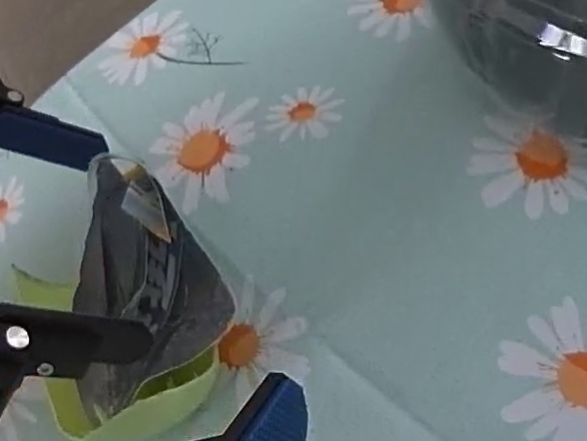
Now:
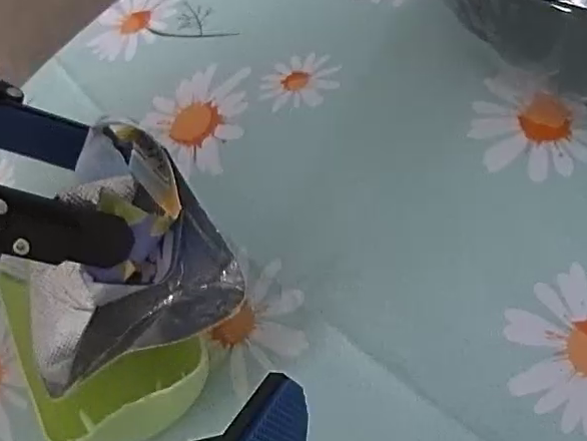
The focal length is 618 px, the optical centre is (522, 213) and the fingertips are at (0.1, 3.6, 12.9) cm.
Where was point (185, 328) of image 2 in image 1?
[192, 349]
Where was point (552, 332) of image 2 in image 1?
[544, 363]
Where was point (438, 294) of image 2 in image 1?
[435, 324]
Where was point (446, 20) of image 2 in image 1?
[448, 57]
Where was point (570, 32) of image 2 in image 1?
[567, 78]
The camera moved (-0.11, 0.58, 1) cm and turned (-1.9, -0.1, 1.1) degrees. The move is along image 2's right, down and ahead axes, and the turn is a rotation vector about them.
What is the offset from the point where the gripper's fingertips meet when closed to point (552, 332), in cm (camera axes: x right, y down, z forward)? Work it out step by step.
Match in image 1: (544, 363)
Lens distortion: small
Corrected for the turn = (544, 363) rotated by (1.9, 0.1, -1.1) degrees = (548, 341)
Parallax in y = 341 - 332 = 9 px, too small to triangulate
Depth by eye ~ 21.0 cm
Right of the camera = (x - centre x) * depth / focal length = (552 - 522) * 21.0 / 618 = 1.0 cm
Down from the camera = (y - centre y) * depth / focal length = (332 - 213) * 21.0 / 618 = 4.0 cm
From the fingertips = (right, down, depth) - fingertips = (1.0, 4.0, 21.0) - (0.1, 3.6, 12.9) = (0.9, 0.4, 8.1) cm
Is that point where the fingertips would close? no
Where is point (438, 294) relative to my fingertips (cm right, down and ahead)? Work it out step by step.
Match in image 1: (435, 324)
Lens distortion: too large to triangulate
Depth by eye ~ 21.6 cm
Right of the camera = (x - centre x) * depth / focal length = (438 - 522) * 21.6 / 618 = -2.9 cm
Down from the camera = (y - centre y) * depth / focal length = (294 - 213) * 21.6 / 618 = 2.8 cm
From the fingertips = (right, down, depth) - fingertips = (-2.9, 2.8, 21.6) - (0.1, 3.6, 12.9) = (-3.0, -0.8, 8.7) cm
Is that point where the fingertips would close? no
